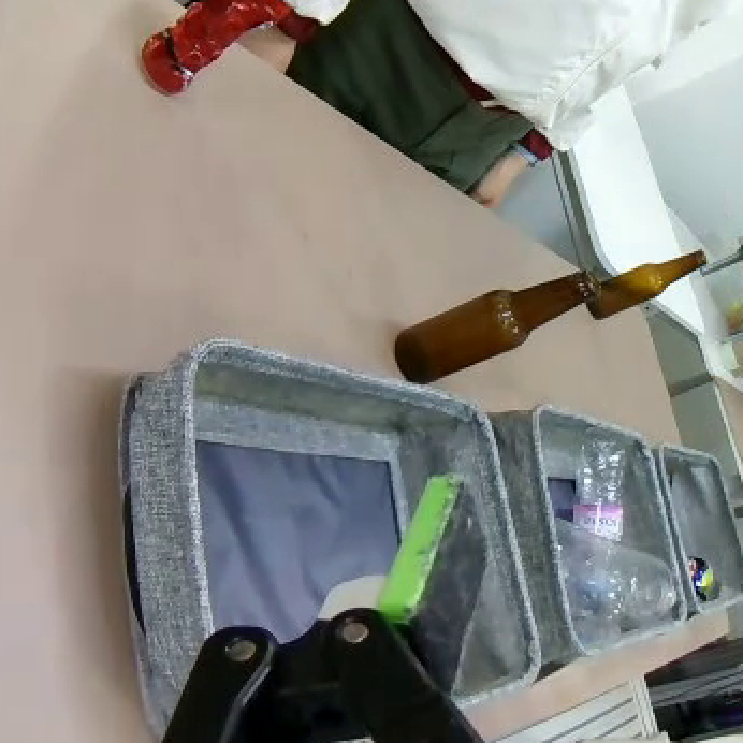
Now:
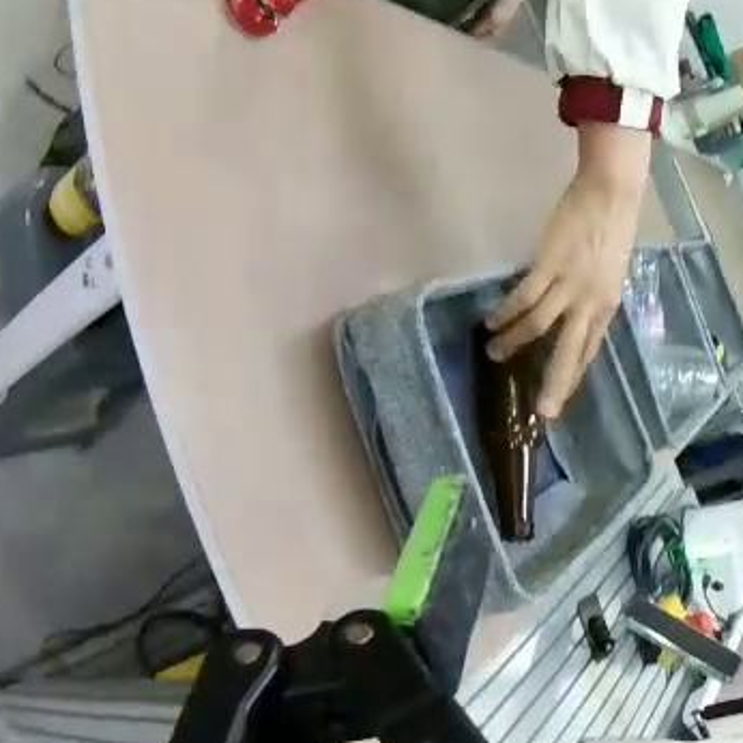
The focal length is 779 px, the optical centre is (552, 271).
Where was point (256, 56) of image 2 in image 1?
[158, 108]
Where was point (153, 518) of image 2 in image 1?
hidden
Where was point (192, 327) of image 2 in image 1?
out of view
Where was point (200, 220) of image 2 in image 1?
[21, 224]
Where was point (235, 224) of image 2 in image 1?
[60, 243]
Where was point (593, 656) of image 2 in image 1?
out of view
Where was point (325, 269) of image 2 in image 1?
[156, 328]
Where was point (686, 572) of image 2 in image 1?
out of view
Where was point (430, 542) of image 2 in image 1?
on the gripper
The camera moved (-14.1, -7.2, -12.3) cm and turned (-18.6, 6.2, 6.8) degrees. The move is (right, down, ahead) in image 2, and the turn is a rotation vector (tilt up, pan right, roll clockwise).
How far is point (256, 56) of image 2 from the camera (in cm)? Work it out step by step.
In image 1: (158, 108)
Lens distortion: too large to triangulate
Depth by eye ~ 54.9 cm
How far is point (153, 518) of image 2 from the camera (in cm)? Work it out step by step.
In image 1: hidden, so can't triangulate
Depth by eye ~ 113.5 cm
